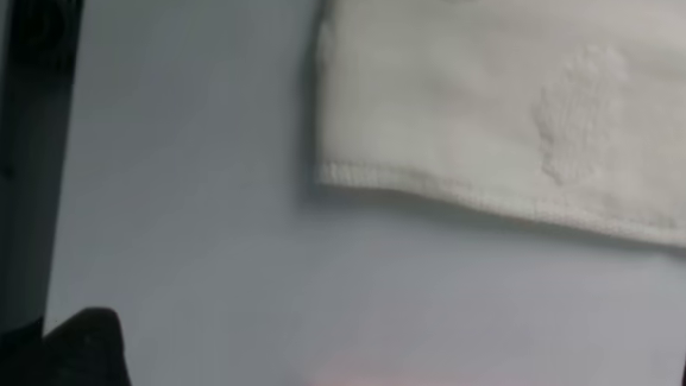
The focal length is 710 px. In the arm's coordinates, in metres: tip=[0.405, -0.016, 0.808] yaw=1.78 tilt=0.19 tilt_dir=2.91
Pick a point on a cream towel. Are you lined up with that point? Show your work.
Cream towel: pixel (540, 45)
Where the gripper would land: (375, 202)
Gap right in the picture: about 0.046 m
Gap up in the picture: about 0.039 m
Picture right, in the arm's axes = (cos(yaw), sin(yaw)) = (cos(1.78), sin(1.78)) = (-0.208, 0.978)
Picture up, in the arm's axes = (-sin(yaw), cos(yaw)) = (-0.978, -0.208)
Move = gap right * picture right + gap up * picture up = 0.046 * (-0.208, 0.978) + 0.039 * (-0.978, -0.208) = (-0.048, 0.037) m
New position = tip + move = (0.405, -0.016) + (-0.048, 0.037) = (0.357, 0.021) m
Length of the move = sqrt((-0.048)^2 + 0.037^2) = 0.061 m
Lined up (within 0.02 m)? 0.061 >= 0.02, so no
